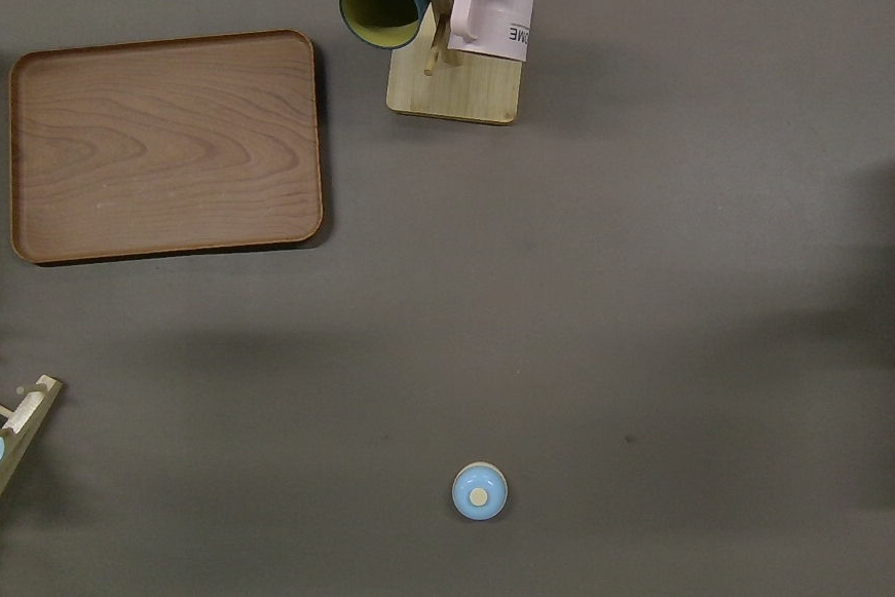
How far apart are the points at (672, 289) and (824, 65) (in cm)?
34.4
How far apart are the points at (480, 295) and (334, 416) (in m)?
0.226
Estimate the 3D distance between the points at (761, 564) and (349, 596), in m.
0.482
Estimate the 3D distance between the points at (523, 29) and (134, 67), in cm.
51.0
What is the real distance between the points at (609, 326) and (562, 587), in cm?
30.9
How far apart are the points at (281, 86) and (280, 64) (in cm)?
2.8
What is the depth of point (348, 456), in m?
0.837
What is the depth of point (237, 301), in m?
0.846
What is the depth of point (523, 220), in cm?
86.1
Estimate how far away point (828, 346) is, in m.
0.847
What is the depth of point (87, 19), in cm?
88.1
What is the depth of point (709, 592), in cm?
81.7
